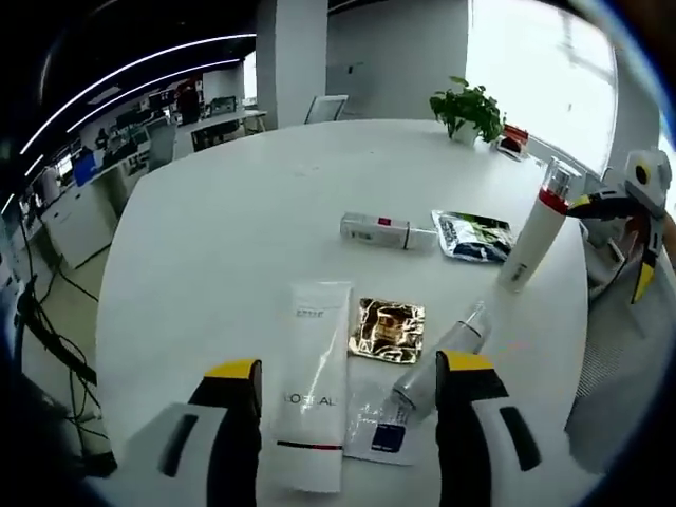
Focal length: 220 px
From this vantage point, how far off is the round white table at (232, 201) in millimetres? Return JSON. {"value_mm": 363}
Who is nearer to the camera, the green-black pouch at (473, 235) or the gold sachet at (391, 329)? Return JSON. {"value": "gold sachet"}
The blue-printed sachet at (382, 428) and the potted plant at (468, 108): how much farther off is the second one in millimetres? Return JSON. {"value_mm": 578}
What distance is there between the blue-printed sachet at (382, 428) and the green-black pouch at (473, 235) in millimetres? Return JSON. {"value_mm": 283}
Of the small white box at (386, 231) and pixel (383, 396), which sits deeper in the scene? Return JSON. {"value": "small white box at (386, 231)"}
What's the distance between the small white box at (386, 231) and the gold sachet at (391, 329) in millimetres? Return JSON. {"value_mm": 117}
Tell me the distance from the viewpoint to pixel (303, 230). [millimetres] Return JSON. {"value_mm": 297}
